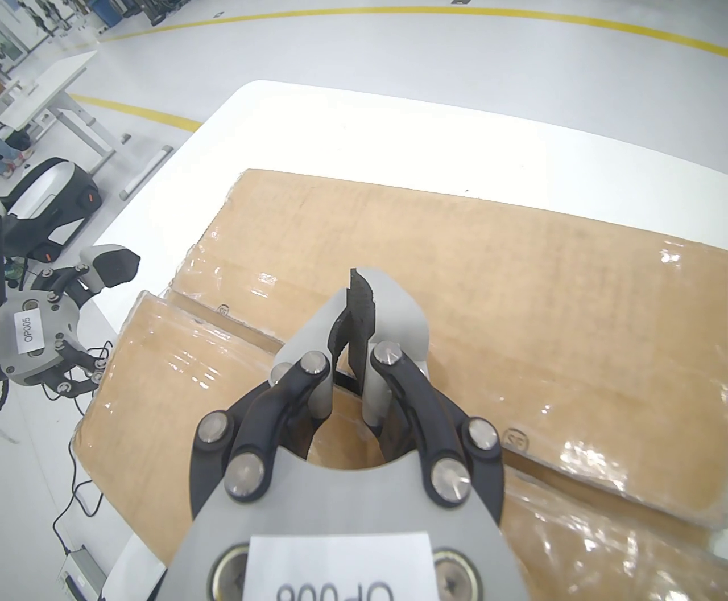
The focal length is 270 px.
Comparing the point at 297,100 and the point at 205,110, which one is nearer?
the point at 297,100

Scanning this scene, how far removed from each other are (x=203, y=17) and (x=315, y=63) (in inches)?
94.57

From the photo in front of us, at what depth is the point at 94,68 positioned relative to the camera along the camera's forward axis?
333.6 cm

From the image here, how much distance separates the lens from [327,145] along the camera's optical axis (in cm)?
46.3

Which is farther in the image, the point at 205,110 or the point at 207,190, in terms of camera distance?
the point at 205,110

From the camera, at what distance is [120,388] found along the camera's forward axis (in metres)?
0.161

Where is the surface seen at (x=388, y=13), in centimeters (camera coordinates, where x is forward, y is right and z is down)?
(178.6, 27.0, -196.0)

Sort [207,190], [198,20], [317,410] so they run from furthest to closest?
1. [198,20]
2. [207,190]
3. [317,410]

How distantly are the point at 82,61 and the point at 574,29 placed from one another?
262.8cm

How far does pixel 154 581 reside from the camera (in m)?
0.493

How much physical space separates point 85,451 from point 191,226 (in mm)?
411

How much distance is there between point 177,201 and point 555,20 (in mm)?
2176

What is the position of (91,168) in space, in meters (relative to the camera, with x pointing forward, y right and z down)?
(1.991, -2.003, -0.958)

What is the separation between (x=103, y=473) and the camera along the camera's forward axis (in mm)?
146

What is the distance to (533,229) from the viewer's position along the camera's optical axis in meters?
0.147

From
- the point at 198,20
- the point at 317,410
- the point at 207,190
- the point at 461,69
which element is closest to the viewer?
the point at 317,410

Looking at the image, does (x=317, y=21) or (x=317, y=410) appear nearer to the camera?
(x=317, y=410)

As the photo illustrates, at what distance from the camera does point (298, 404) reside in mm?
76

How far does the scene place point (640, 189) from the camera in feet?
0.926

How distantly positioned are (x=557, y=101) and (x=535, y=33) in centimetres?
60.8

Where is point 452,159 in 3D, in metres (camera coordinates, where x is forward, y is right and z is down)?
(0.375, 0.142, -0.186)

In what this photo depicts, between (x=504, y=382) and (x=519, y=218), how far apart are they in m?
0.093

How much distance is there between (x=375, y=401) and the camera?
0.293 ft
